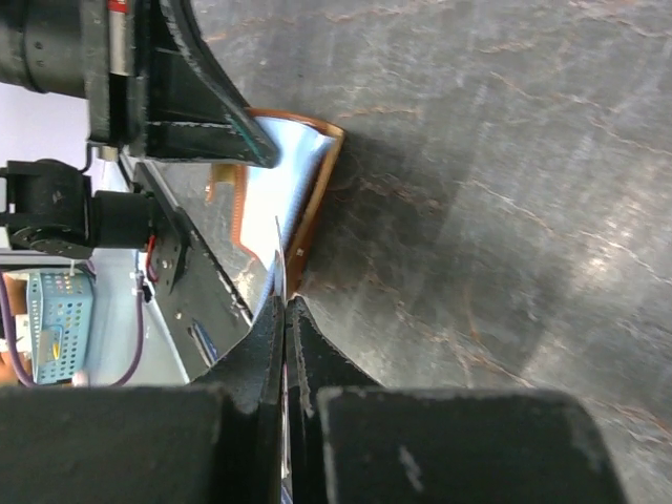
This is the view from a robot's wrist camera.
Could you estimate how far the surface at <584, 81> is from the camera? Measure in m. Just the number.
0.158

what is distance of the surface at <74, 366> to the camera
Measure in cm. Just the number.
81.3

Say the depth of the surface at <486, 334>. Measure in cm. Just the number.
18.4

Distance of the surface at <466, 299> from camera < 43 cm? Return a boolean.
true

